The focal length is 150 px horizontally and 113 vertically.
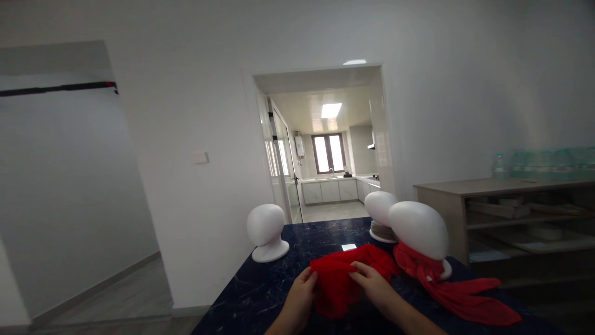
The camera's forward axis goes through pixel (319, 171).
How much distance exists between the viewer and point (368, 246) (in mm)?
618

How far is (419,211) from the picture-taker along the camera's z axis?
18.67 inches

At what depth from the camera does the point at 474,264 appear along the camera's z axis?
30.70 inches

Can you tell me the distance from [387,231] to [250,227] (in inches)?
24.15

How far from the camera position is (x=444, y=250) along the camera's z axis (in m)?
0.429

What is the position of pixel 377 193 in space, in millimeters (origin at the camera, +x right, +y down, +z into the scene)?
(294, 145, 741)

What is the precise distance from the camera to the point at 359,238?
2.434 feet

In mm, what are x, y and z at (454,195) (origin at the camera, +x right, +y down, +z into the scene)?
(683, 157, 742)

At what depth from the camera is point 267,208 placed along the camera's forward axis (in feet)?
2.220

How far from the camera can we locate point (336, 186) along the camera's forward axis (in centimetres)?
379.4

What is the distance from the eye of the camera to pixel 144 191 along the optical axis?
1.023 m

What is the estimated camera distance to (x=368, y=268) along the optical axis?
403mm

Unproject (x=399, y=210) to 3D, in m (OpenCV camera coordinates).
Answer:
(0.278, 0.179, 0.513)

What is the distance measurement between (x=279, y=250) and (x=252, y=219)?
22.1 centimetres
